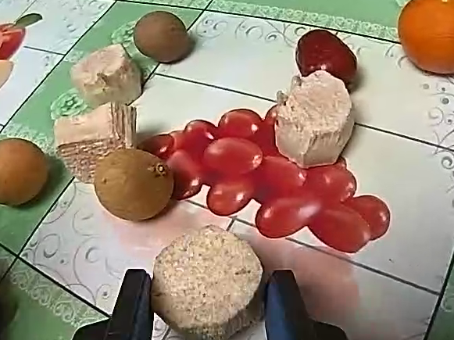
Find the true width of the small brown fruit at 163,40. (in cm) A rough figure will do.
2 centimetres.
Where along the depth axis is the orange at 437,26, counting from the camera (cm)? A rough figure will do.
15 centimetres.
